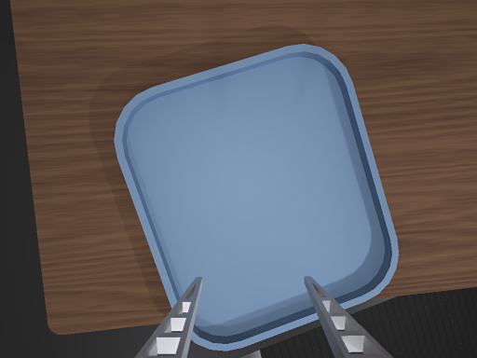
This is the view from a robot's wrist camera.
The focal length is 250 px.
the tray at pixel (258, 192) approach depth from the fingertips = 4.7 inches
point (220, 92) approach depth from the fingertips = 5.1 inches
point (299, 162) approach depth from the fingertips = 5.0 inches
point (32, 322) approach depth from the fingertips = 3.4 inches
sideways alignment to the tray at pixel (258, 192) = Right by 0.5 inches
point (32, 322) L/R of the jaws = Left
